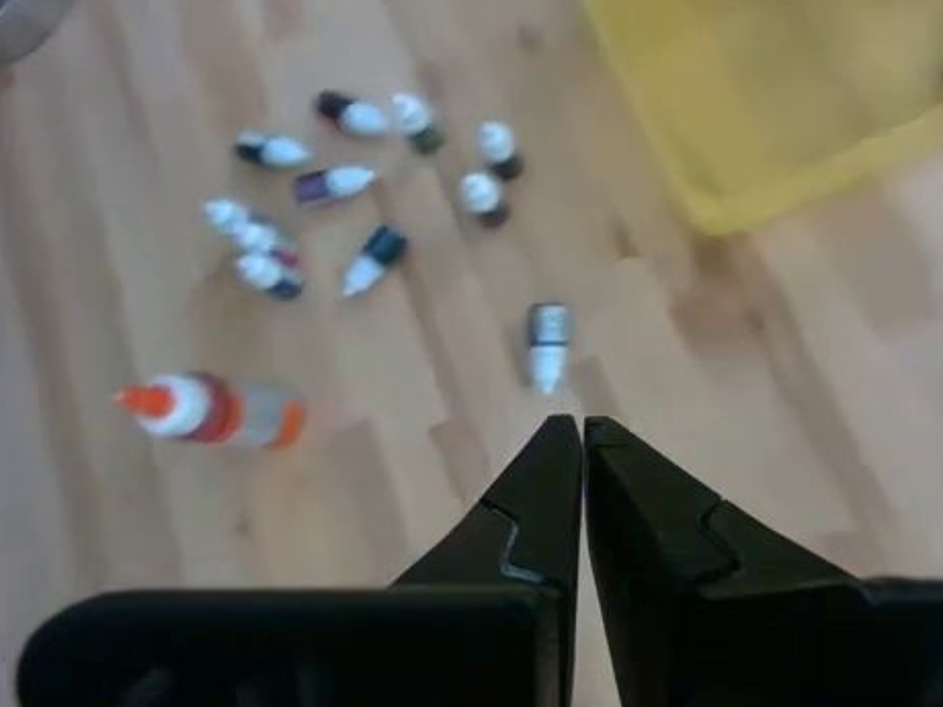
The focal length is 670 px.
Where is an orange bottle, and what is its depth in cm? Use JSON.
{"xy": [191, 406], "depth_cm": 30.0}
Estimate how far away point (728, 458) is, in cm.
33.9
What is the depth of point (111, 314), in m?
0.426
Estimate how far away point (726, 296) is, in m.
0.356
